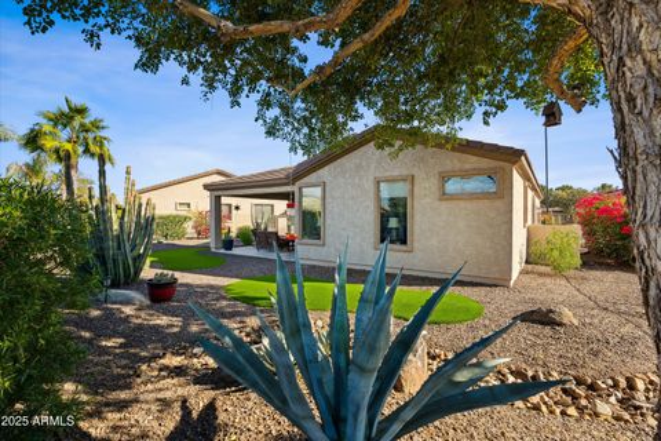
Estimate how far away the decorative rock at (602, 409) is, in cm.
293.0
